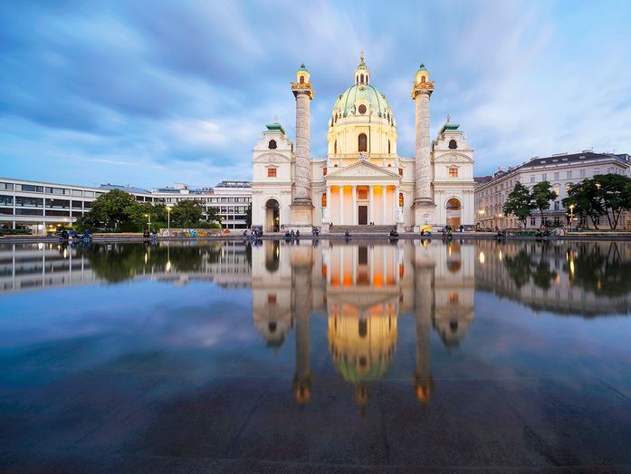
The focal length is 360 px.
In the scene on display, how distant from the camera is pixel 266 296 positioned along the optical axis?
27.0 ft

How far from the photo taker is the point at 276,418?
2.97 metres

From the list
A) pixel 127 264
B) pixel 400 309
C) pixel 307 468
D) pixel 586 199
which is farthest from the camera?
pixel 586 199

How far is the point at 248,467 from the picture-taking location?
2.40m

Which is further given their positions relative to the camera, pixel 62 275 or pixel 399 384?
pixel 62 275

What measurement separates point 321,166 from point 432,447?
6903 centimetres

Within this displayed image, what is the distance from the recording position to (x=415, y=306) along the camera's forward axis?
6562 mm

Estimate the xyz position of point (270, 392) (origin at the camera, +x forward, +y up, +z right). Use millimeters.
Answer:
(3433, -1448, -390)

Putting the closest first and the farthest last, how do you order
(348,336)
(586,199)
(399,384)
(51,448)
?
(51,448), (399,384), (348,336), (586,199)

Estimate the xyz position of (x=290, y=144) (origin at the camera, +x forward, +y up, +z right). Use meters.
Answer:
(68.65, 17.56, -4.25)

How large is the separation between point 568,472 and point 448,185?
63.6m

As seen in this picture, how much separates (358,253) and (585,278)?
38.5 ft

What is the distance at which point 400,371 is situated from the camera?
3.79m

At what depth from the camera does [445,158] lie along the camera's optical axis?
201 ft

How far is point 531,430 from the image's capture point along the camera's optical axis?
8.23ft

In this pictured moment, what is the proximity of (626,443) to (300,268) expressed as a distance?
11.2 metres

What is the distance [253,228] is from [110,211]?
2306cm

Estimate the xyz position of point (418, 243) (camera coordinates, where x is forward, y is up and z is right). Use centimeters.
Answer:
(3126, -56, 952)

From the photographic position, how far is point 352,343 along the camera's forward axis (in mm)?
4821

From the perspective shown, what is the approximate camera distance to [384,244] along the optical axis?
29806 mm

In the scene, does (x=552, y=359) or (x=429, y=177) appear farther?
(x=429, y=177)

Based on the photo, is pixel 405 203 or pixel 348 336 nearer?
pixel 348 336

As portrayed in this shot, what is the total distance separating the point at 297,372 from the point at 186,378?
1.13m
